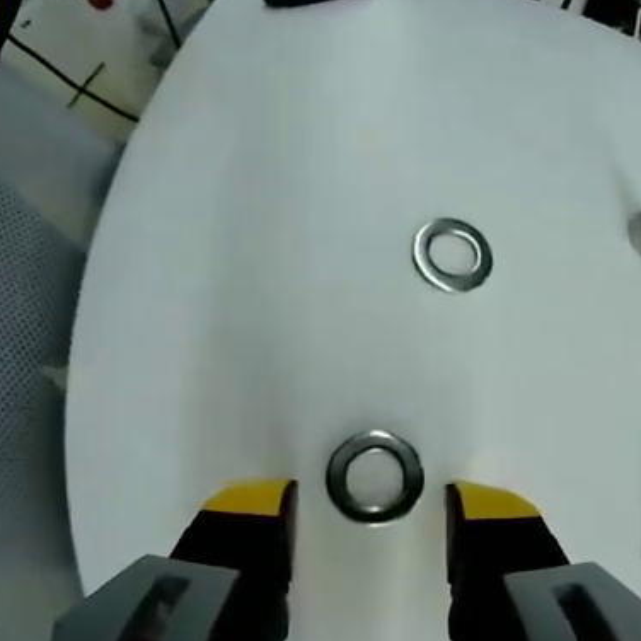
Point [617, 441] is 0.0 cm above the table.
